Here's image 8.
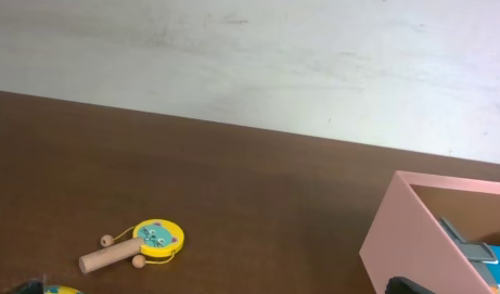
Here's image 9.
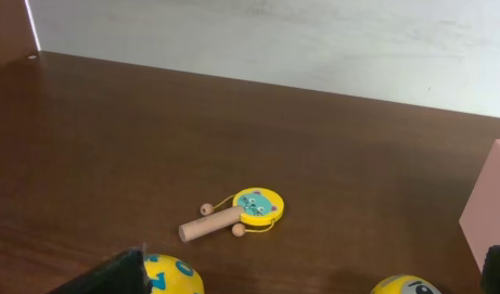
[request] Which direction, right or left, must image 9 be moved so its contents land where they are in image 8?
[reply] left
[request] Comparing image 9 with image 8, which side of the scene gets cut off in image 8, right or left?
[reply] left
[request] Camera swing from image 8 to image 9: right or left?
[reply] left
